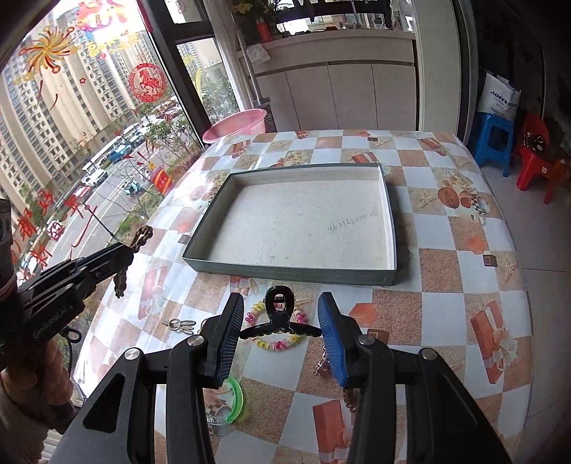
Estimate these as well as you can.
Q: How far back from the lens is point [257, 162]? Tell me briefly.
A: Roughly 494 mm.
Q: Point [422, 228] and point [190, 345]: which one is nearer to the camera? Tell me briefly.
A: Point [190, 345], it seems.
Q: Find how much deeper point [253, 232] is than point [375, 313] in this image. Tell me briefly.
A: Roughly 124 mm farther from the camera.
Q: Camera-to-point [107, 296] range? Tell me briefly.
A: Estimated at 338 mm.
